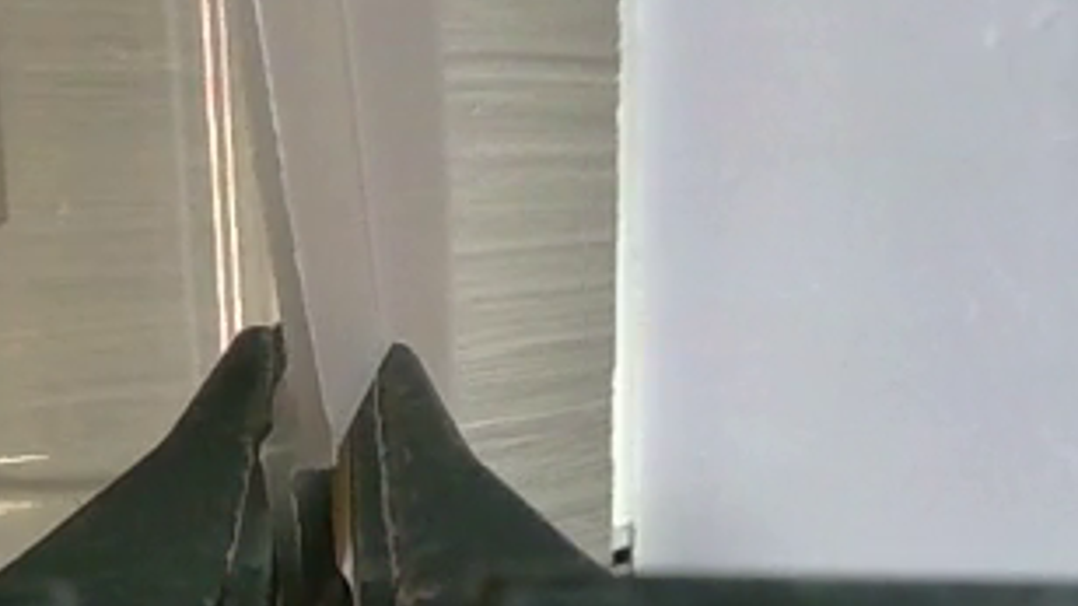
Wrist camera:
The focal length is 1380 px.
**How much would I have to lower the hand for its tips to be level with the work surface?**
Around 27.4 centimetres

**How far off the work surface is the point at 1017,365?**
Around 14.6 centimetres

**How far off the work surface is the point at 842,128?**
Around 7.5 centimetres

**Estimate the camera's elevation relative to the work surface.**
Around 39.2 centimetres

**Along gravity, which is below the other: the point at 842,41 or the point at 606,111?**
The point at 606,111

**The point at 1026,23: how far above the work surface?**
Around 14.8 centimetres

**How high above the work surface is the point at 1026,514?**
Around 15.0 centimetres

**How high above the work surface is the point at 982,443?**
Around 13.3 centimetres

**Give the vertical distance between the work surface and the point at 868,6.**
Around 8.6 centimetres

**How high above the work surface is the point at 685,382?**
Around 0.0 centimetres

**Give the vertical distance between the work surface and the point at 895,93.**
Around 9.7 centimetres

